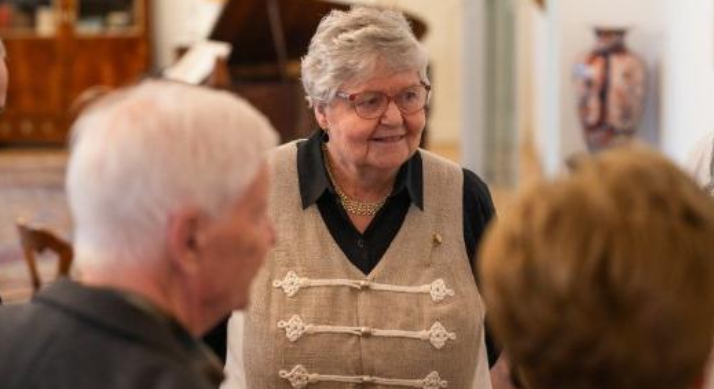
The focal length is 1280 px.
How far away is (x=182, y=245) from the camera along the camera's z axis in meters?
1.51

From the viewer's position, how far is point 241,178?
1526mm

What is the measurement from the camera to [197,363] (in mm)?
1493

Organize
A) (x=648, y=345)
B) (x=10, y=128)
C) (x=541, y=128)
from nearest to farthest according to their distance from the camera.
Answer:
(x=648, y=345)
(x=541, y=128)
(x=10, y=128)

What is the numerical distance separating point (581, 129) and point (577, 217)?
765 centimetres

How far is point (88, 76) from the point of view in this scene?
14019mm

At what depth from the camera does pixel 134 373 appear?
1.42 metres

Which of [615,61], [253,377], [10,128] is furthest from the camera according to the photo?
[10,128]

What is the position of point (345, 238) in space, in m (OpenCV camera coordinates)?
(-0.02, 0.09, 2.61)

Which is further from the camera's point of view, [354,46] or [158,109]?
[354,46]

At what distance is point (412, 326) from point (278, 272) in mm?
288

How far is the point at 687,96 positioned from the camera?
7.25 metres

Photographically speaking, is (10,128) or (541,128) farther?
(10,128)

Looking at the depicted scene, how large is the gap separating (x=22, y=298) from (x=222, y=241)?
245 inches

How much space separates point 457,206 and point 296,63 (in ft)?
22.2

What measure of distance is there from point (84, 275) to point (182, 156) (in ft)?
0.69

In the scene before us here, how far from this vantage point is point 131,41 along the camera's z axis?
1401cm

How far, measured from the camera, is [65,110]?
14.1 meters

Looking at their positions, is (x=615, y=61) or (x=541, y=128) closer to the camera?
(x=615, y=61)

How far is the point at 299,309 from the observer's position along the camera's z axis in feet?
8.29

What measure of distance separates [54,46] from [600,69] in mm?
7474

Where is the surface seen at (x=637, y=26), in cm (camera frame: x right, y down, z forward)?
(192, -115, 871)

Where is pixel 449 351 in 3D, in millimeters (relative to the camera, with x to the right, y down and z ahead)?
(180, 306, 2495)
